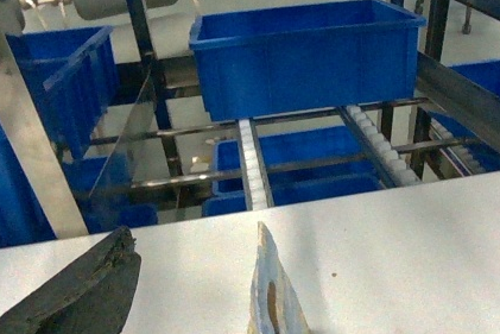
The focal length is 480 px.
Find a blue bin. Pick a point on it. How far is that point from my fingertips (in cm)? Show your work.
Where the fingertips would meet: at (334, 244), depth ≈ 10.1 cm
Blue bin: at (367, 67), depth ≈ 98.2 cm
Forward = object depth - fingertip depth = 98.2 - 10.1 = 88.1 cm
Right of the fingertips ≈ 14.6 cm
Down from the fingertips ≈ -16.7 cm
Distance = √(forward² + right² + down²) = √(88.1² + 14.6² + (-16.7)²) = 90.8 cm
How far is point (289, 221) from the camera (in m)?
0.560
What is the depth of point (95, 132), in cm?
105.8
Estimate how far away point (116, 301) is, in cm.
8.9
